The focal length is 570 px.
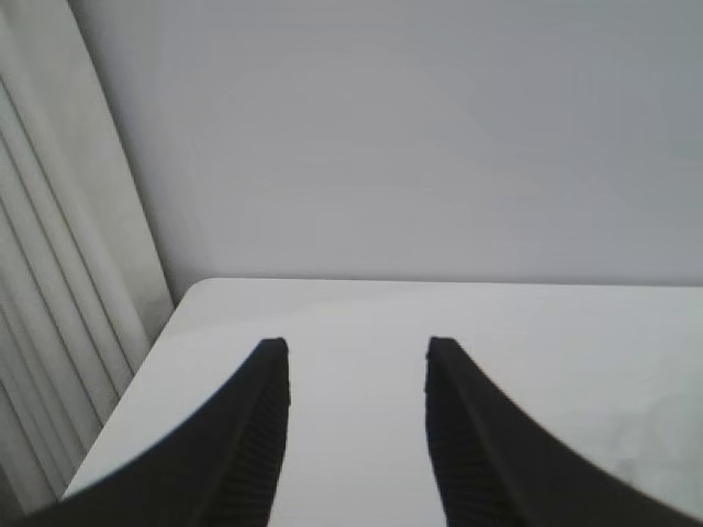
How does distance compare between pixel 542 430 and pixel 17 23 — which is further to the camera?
pixel 17 23

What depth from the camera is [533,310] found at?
0.53 meters

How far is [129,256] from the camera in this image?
601 millimetres

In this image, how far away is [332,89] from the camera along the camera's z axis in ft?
1.74

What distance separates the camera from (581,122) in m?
0.51

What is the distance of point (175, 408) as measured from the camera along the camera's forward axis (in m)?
0.46

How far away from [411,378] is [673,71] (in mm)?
335

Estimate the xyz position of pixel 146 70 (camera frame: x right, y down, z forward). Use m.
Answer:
(-0.202, -0.170, 0.544)

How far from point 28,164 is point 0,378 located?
260mm

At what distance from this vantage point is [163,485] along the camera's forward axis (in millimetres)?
68

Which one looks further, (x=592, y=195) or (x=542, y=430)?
(x=592, y=195)

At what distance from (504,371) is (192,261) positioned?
0.38 meters

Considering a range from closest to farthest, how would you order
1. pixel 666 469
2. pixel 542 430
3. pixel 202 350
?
pixel 542 430 → pixel 666 469 → pixel 202 350

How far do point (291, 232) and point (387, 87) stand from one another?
0.624 feet

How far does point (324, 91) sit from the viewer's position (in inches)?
20.98

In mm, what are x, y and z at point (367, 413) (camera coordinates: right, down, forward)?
(7, 127, 438)

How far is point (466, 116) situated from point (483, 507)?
18.80 inches

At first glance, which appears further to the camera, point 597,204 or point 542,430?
point 597,204

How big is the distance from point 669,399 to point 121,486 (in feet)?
1.46

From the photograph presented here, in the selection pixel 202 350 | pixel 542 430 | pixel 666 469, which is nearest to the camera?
pixel 542 430

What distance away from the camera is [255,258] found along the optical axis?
25.26 inches

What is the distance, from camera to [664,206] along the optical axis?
537 millimetres

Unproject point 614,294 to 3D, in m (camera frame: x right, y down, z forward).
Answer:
(0.238, 0.043, 0.531)
